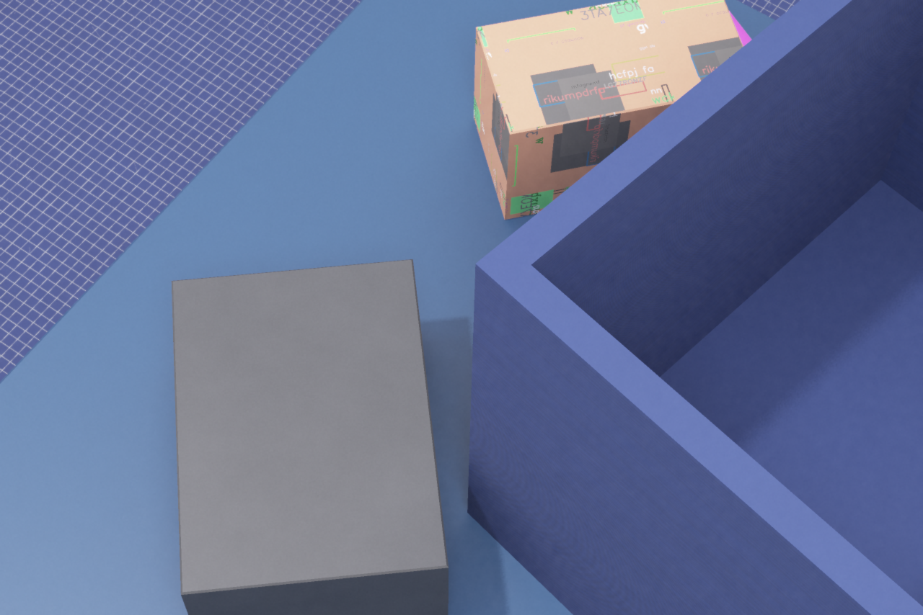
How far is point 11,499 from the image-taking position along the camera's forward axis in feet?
2.582

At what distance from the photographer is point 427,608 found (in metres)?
0.737

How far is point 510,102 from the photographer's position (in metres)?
0.813

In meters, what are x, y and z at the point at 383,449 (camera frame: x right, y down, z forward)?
(-0.034, 0.061, 0.725)

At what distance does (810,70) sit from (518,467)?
0.656ft

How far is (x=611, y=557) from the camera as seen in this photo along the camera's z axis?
677 millimetres

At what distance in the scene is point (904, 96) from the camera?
807 mm

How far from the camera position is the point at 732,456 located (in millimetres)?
559

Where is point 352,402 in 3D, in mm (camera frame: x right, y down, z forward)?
(-48, 42, 737)

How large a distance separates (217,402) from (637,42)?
0.908ft

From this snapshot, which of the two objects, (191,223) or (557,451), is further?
(191,223)

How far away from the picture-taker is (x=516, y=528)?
2.445 ft

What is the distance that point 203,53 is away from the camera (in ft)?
5.921

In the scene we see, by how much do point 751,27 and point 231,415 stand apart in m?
0.387

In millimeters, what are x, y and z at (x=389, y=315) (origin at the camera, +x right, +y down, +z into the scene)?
(-32, 4, 759)

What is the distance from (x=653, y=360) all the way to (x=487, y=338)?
18.0cm

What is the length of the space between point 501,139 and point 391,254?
0.274 ft

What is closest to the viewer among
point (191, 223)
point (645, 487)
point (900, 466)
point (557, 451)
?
point (645, 487)

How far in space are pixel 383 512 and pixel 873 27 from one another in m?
0.288

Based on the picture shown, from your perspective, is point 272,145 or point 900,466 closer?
point 900,466

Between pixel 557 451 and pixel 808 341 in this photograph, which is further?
pixel 808 341

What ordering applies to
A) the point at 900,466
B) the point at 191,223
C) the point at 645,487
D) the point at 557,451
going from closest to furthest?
the point at 645,487 → the point at 557,451 → the point at 900,466 → the point at 191,223

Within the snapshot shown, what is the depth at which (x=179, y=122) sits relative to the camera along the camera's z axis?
175.8cm
